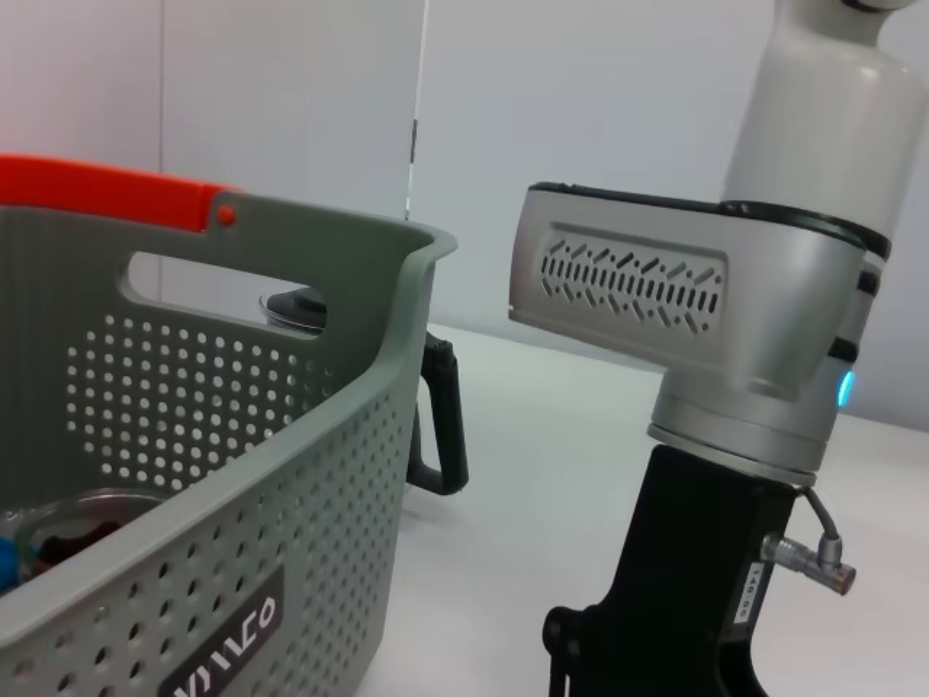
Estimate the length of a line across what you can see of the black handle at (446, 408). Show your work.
Physical size ≈ 8.4 cm
Edges: (435, 492), (454, 355)
Size in pixels = √((454 − 435)² + (492 − 355)²) = 138 px
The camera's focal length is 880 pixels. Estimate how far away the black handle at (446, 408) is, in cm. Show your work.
Depth = focal length × physical size ÷ size in pixels = 880 × 8.4 ÷ 138 = 53.6 cm
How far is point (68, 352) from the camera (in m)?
0.45
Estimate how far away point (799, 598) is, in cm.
49.8
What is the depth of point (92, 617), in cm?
18.3
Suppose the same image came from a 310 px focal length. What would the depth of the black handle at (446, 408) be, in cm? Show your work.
Depth = focal length × physical size ÷ size in pixels = 310 × 8.4 ÷ 138 = 18.9 cm
